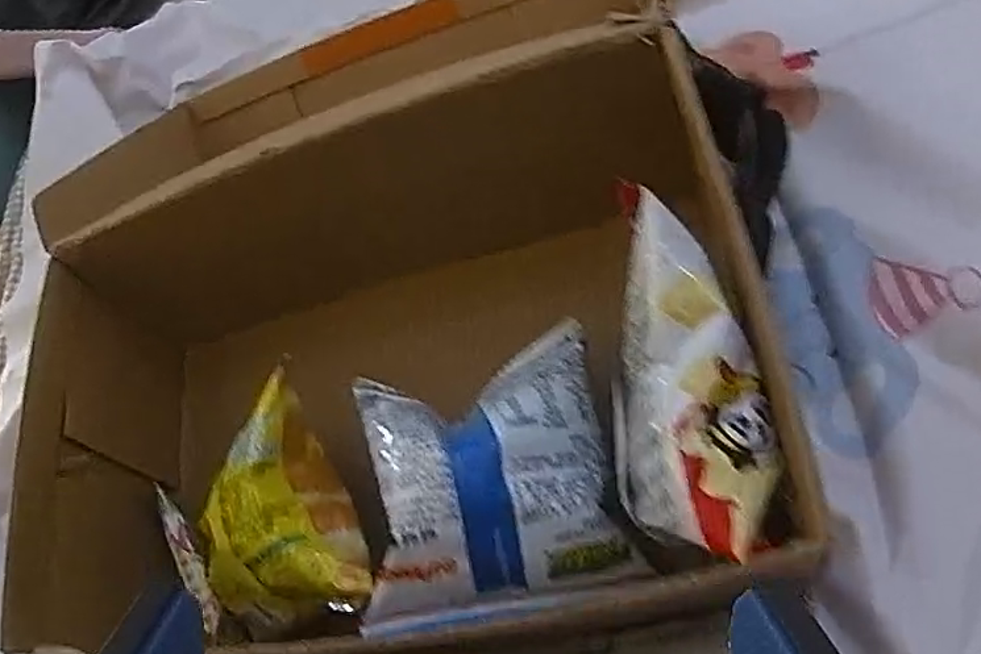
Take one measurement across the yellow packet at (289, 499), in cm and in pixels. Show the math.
Actual size ≈ 5.8 cm
Edge pixels: (203, 530), (342, 481)
Size in pixels = √((342 - 203)² + (530 - 481)²) = 147 px
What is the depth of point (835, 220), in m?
0.319
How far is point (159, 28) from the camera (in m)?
0.662
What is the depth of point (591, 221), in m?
0.347
